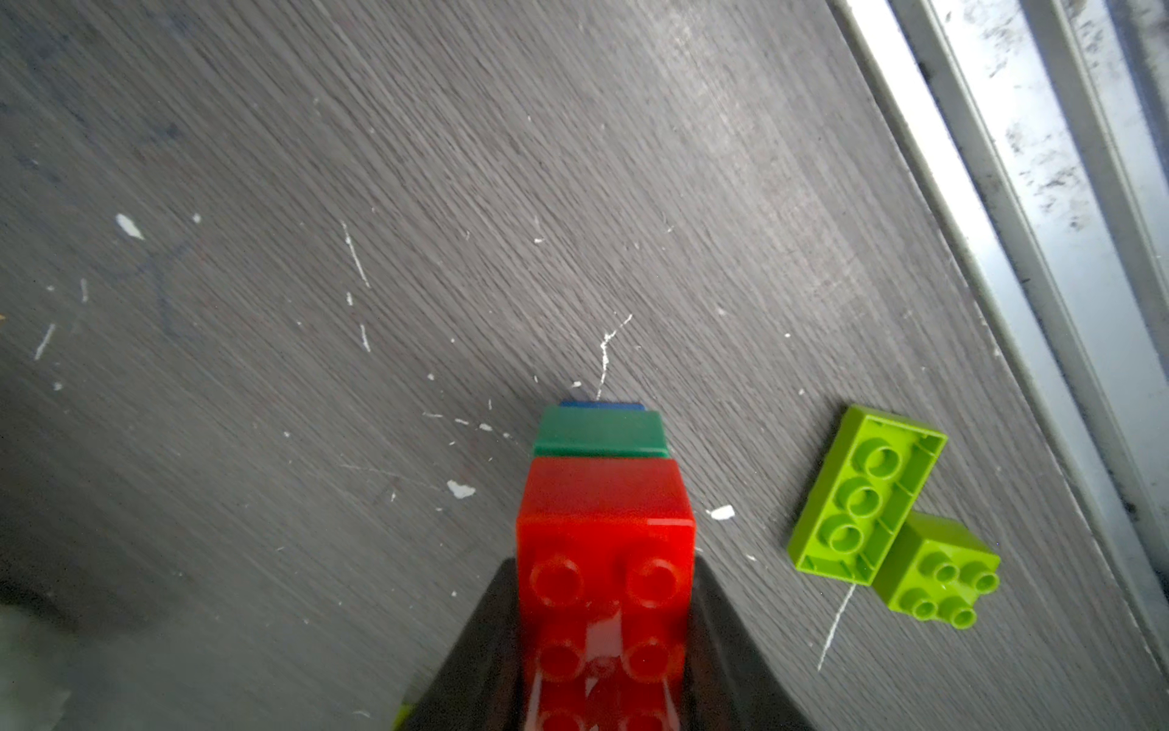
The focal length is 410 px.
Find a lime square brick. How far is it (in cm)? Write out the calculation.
Location: (939, 567)
Edge pixels: (916, 618), (966, 528)
Size in the image = √((966 − 916)² + (618 − 528)²) = 103 px
True size ≈ 3.8 cm
Depth = focal length × true size / size in the image = 410 × 3.8 / 103 = 15.1 cm
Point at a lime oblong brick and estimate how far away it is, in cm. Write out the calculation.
Location: (883, 452)
Edge pixels: (817, 477), (906, 516)
Size in the image = √((906 − 817)² + (516 − 477)²) = 97 px
True size ≈ 3.6 cm
Depth = focal length × true size / size in the image = 410 × 3.6 / 97 = 15.2 cm
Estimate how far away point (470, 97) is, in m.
0.126
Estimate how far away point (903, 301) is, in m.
0.145
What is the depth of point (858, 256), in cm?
14.0
